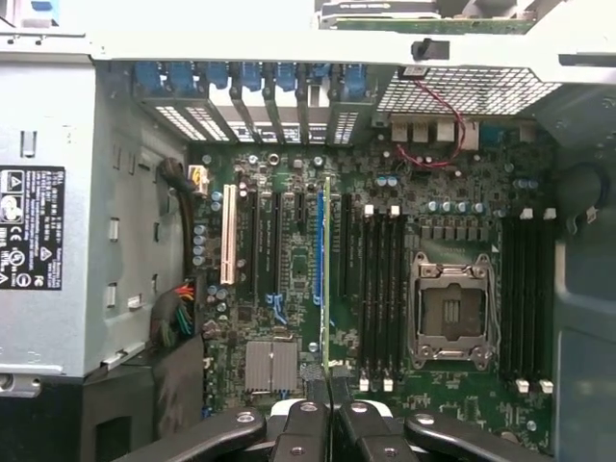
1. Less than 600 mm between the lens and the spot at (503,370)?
yes
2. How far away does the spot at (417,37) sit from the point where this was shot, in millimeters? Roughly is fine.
191
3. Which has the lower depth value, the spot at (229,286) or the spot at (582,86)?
spot at (582,86)
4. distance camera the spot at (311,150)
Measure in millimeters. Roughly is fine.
341
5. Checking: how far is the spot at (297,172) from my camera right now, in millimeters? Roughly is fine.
341
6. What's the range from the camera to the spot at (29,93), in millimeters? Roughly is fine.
196
